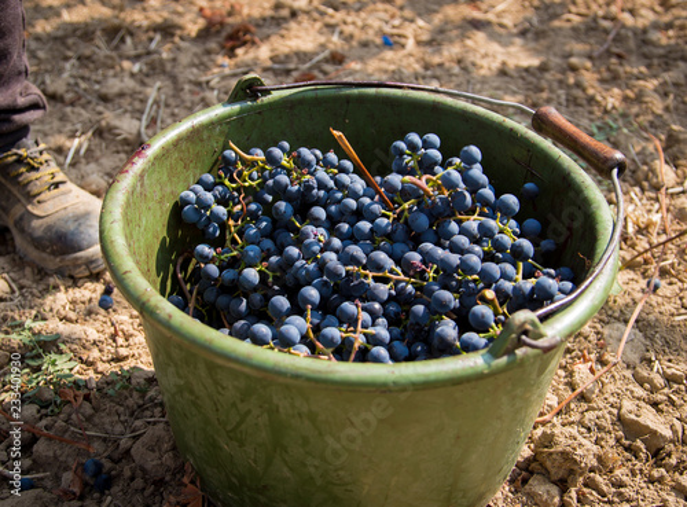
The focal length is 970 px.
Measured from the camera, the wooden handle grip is 66.6 cm away.
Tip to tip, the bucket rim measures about 26.7 cm.
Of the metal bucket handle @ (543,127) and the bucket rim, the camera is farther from the metal bucket handle.
